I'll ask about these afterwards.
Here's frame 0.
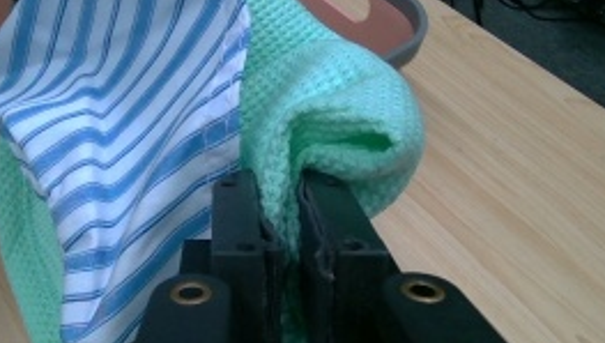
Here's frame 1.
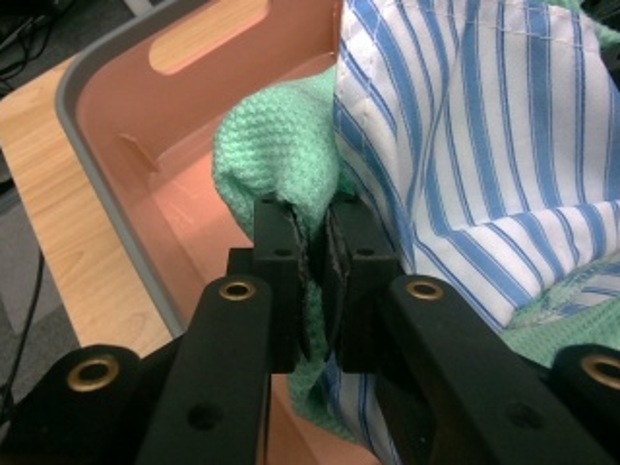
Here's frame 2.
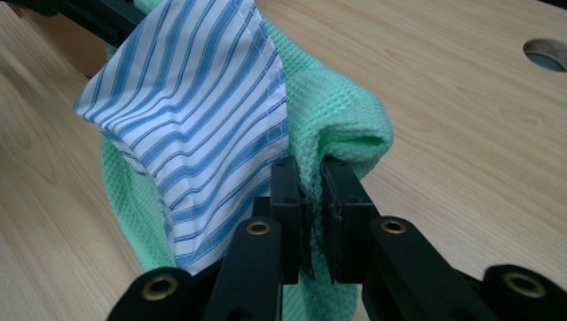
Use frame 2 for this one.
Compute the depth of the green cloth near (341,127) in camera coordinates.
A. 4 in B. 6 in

A.

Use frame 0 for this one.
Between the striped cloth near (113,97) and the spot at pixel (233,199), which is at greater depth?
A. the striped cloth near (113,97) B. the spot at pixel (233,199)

A.

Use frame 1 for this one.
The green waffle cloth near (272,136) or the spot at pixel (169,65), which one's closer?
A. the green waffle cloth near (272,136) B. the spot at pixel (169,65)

A.

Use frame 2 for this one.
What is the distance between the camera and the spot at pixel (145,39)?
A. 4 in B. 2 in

A.

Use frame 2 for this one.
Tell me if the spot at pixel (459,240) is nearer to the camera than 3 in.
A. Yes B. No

B.

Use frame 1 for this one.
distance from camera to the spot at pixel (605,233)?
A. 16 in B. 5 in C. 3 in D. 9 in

B.

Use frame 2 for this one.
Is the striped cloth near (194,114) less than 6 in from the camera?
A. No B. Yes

B.

